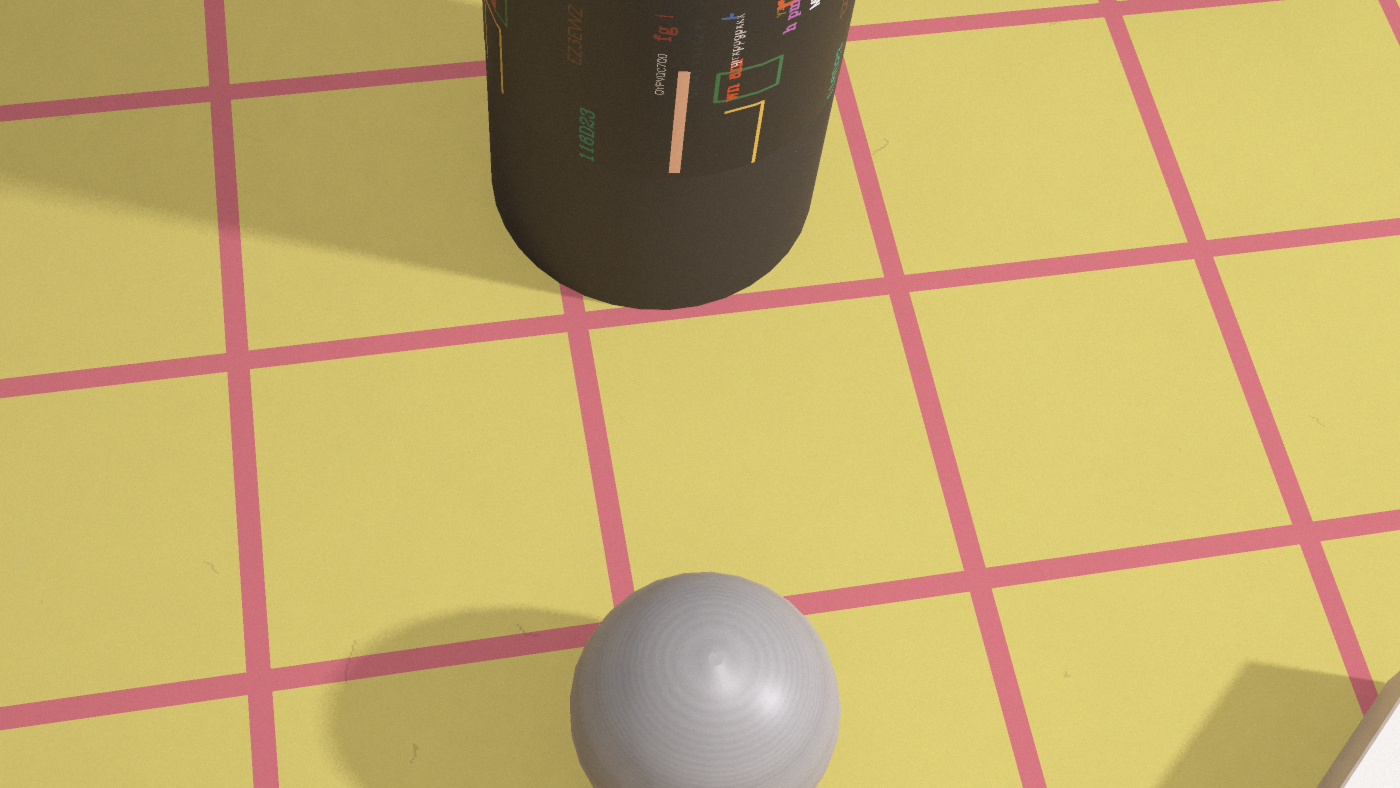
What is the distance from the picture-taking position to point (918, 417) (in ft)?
1.031

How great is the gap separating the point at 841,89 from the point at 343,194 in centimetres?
9.8

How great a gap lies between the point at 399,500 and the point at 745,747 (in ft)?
0.274

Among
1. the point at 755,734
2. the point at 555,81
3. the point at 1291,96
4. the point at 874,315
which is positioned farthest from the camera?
the point at 1291,96

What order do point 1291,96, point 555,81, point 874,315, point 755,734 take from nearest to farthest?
point 755,734 → point 555,81 → point 874,315 → point 1291,96

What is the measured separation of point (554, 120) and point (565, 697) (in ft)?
0.299

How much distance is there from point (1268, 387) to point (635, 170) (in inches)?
4.85

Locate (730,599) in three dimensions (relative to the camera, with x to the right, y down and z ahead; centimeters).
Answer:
(0.4, 2.9, 25.5)

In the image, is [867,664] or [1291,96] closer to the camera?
[867,664]

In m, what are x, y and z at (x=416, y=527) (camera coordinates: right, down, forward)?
(-0.047, 0.022, 0.297)

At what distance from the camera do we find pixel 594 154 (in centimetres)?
28.5

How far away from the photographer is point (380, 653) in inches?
11.26

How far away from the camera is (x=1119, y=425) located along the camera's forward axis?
317 millimetres

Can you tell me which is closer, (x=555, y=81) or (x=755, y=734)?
(x=755, y=734)

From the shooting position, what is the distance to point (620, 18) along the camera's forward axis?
255mm

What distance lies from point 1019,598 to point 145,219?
0.168 m

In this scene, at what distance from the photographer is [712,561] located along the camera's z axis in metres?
0.298

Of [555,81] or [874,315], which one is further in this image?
[874,315]

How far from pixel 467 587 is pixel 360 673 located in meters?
0.022

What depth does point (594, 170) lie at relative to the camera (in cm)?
28.8

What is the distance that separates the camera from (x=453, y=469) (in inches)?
11.93

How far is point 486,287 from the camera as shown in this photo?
32.1 centimetres

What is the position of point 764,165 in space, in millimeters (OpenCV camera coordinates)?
(10, -37, 292)
